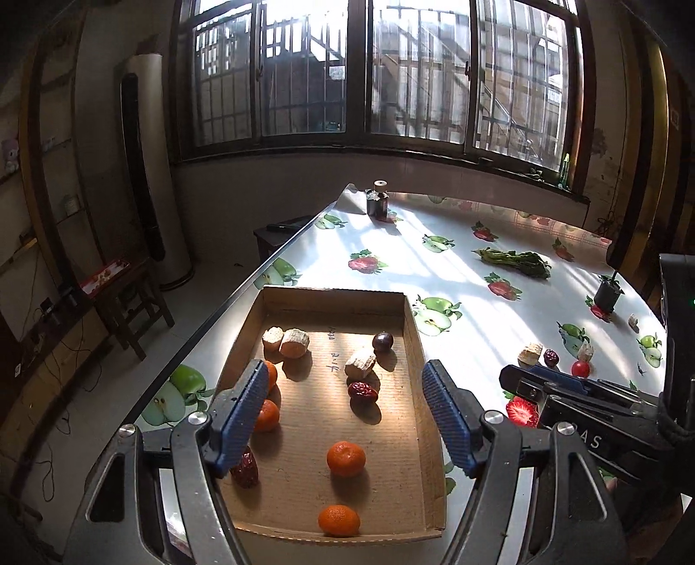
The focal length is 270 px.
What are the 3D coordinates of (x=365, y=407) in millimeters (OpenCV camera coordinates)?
(19, 118, 259)

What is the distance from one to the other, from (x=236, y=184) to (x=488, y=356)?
1.690 m

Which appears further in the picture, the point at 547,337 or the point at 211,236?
the point at 211,236

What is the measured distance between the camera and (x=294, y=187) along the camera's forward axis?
4.756 feet

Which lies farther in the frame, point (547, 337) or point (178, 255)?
point (178, 255)

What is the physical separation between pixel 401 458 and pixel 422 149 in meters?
1.432

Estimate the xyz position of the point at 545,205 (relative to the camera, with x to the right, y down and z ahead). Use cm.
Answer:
(105.0, -46.0, 106.7)

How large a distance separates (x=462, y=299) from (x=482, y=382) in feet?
0.540

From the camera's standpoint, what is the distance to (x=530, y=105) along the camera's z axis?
923mm

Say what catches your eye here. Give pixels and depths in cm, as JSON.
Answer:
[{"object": "dark plum", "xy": [382, 341], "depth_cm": 31.5}, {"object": "shallow cardboard tray", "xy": [412, 332], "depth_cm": 31.6}]

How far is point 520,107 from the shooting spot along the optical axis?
952 mm

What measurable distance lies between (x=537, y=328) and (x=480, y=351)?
135mm

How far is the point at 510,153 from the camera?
110.9cm

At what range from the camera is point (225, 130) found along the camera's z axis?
1540 mm

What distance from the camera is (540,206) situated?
108.2 centimetres

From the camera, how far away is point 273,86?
128.6 centimetres

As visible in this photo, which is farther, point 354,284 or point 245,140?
point 245,140

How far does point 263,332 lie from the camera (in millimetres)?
343
